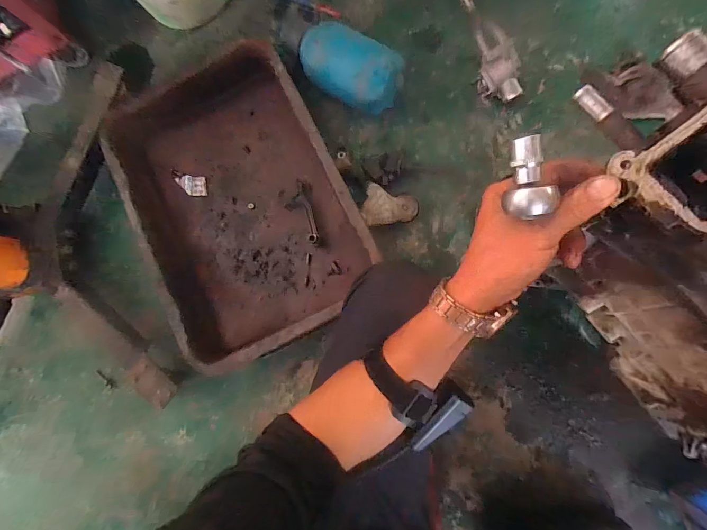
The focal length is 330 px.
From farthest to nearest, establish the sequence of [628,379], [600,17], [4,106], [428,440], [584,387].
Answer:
[4,106] → [600,17] → [584,387] → [628,379] → [428,440]

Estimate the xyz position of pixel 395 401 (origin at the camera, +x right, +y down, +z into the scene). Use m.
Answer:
(0.035, 0.113, 0.277)

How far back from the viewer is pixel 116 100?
0.741 metres

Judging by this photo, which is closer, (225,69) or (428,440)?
(428,440)

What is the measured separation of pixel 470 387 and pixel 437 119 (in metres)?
0.583

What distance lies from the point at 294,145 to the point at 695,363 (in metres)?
0.764

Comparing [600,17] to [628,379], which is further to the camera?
[600,17]

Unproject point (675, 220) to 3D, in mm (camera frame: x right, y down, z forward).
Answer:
(202, -28, 210)

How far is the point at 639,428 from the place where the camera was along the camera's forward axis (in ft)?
2.081

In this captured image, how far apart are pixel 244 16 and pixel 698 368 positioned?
1.137m

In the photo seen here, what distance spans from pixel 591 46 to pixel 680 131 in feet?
2.350

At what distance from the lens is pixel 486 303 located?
0.250m

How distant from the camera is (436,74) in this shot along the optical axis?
75.5 centimetres

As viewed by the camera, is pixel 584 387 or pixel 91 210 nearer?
pixel 584 387

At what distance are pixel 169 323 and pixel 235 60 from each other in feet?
1.989

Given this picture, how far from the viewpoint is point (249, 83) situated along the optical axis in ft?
2.557

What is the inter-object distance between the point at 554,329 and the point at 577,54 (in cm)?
60.1

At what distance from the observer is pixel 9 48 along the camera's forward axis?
0.731 metres

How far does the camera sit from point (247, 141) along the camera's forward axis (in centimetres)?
80.6

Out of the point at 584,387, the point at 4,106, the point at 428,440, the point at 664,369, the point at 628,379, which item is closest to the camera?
the point at 428,440

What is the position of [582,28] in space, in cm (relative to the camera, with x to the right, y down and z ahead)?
(50.5, -52.2, 73.7)

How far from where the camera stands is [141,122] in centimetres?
77.9

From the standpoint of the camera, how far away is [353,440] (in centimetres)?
29.2
